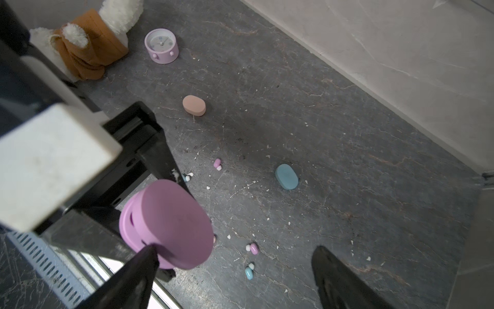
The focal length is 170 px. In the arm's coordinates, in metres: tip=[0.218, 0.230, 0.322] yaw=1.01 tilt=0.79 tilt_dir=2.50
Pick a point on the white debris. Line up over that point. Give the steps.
White debris: at (267, 188)
Spot straight below the gripper: (223, 224)
Gap right in the image ≈ 0.108 m
Gap up in the image ≈ 0.077 m
Image right, in the arm's axes = (cos(yaw), sin(yaw)) = (cos(1.01), sin(1.01)) = (0.532, 0.847)
Image up, in the arm's axes = (-sin(yaw), cos(yaw)) = (-0.847, 0.532)
Move = gap right × image right + gap up × image up = 0.108 × (0.532, 0.847) + 0.077 × (-0.847, 0.532) = (-0.008, 0.132) m
Goal = tip + move = (0.218, 0.230) + (-0.008, 0.132) = (0.210, 0.362) m
Distance to move = √((-0.008)² + 0.132²) = 0.132 m
Lined up before the move (within 0.02 m)? 0.132 ≥ 0.02, so no
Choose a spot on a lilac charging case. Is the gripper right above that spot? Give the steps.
Lilac charging case: at (165, 227)
Spot straight below the gripper: (223, 224)
Gap right in the image ≈ -0.043 m
Gap up in the image ≈ 0.012 m
Image right, in the arm's axes = (cos(yaw), sin(yaw)) = (cos(1.01), sin(1.01)) = (0.532, 0.847)
Image up, in the arm's axes = (-sin(yaw), cos(yaw)) = (-0.847, 0.532)
Move = gap right × image right + gap up × image up = -0.043 × (0.532, 0.847) + 0.012 × (-0.847, 0.532) = (-0.033, -0.030) m
Goal = tip + move = (0.218, 0.230) + (-0.033, -0.030) = (0.185, 0.200) m
Distance to move = √((-0.033)² + (-0.030)²) = 0.045 m
Lined up (within 0.02 m)? 0.045 ≥ 0.02, so no
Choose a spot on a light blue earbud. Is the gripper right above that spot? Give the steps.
Light blue earbud: at (249, 272)
Spot straight below the gripper: (223, 224)
Gap right in the image ≈ 0.056 m
Gap up in the image ≈ -0.085 m
Image right, in the arm's axes = (cos(yaw), sin(yaw)) = (cos(1.01), sin(1.01)) = (0.532, 0.847)
Image up, in the arm's axes = (-sin(yaw), cos(yaw)) = (-0.847, 0.532)
Move = gap right × image right + gap up × image up = 0.056 × (0.532, 0.847) + (-0.085) × (-0.847, 0.532) = (0.102, 0.002) m
Goal = tip + move = (0.218, 0.230) + (0.102, 0.002) = (0.320, 0.232) m
Distance to move = √(0.102² + 0.002²) = 0.102 m
Lined up (within 0.02 m)? 0.102 ≥ 0.02, so no
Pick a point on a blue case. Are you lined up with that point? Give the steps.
Blue case: at (286, 176)
Spot straight below the gripper: (223, 224)
Gap right in the image ≈ 0.147 m
Gap up in the image ≈ 0.101 m
Image right, in the arm's axes = (cos(yaw), sin(yaw)) = (cos(1.01), sin(1.01)) = (0.532, 0.847)
Image up, in the arm's axes = (-sin(yaw), cos(yaw)) = (-0.847, 0.532)
Move = gap right × image right + gap up × image up = 0.147 × (0.532, 0.847) + 0.101 × (-0.847, 0.532) = (-0.007, 0.178) m
Goal = tip + move = (0.218, 0.230) + (-0.007, 0.178) = (0.211, 0.408) m
Distance to move = √((-0.007)² + 0.178²) = 0.178 m
Lined up (within 0.02 m)? 0.178 ≥ 0.02, so no
